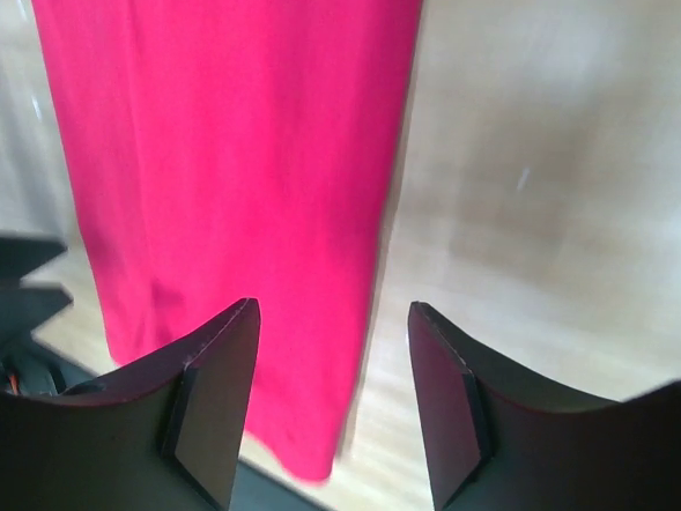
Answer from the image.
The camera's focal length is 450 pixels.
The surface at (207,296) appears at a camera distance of 9.8 inches.
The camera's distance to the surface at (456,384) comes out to 3.4 inches.
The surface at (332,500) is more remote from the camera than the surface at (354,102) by 4.4 inches.
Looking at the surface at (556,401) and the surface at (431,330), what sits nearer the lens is the surface at (556,401).
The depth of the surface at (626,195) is 5.2 inches.
